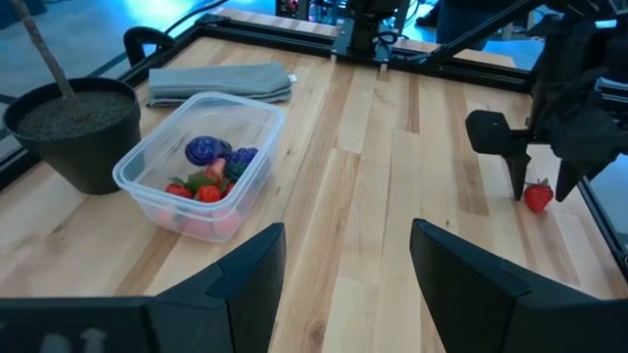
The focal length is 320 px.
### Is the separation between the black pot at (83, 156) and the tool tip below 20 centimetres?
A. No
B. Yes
A

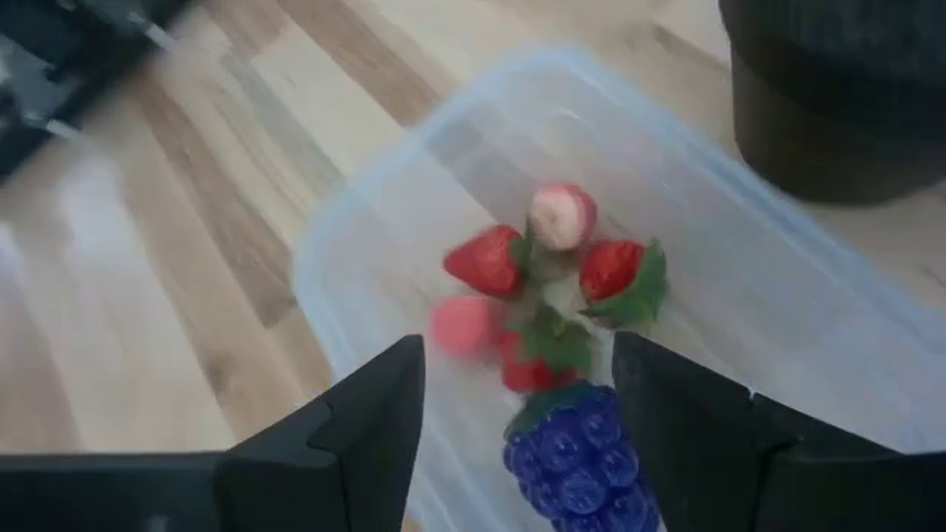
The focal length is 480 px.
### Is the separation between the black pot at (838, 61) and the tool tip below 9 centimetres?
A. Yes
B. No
B

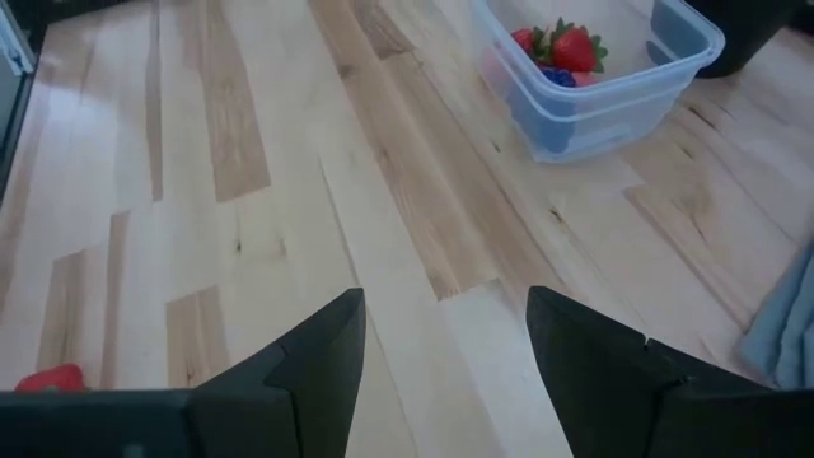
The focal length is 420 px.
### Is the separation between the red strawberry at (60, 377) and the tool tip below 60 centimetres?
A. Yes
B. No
A

